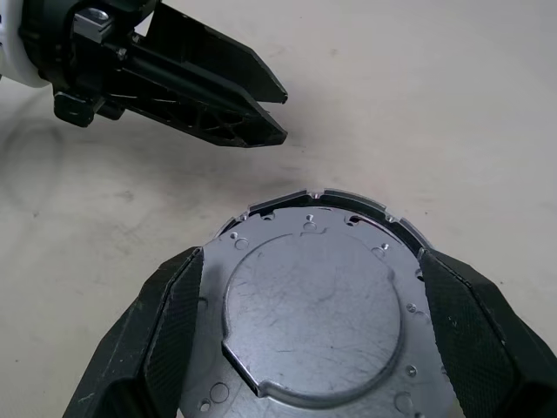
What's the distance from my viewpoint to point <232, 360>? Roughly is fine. 90mm
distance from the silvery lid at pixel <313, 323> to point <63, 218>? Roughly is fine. 134mm
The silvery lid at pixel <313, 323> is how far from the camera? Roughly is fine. 93mm
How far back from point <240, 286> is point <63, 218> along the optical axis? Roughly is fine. 61mm
